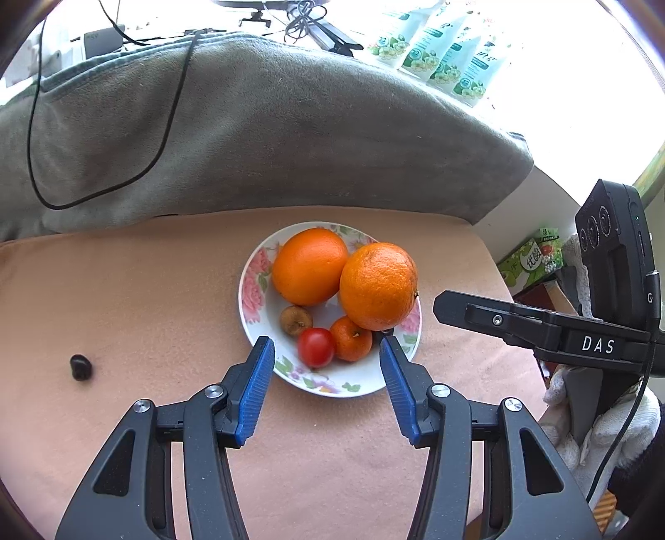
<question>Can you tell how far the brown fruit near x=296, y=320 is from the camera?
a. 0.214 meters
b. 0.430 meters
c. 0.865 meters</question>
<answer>a</answer>
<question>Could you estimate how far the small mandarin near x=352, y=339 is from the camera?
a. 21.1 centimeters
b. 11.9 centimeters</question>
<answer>a</answer>
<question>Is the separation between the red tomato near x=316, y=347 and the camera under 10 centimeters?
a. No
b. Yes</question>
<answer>a</answer>
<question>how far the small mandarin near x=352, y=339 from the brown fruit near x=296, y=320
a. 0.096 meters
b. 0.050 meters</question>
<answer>b</answer>
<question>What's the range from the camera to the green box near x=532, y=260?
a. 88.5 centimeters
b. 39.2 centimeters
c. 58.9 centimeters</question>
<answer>c</answer>
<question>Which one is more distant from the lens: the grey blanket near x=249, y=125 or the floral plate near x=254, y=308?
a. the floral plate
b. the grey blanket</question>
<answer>a</answer>
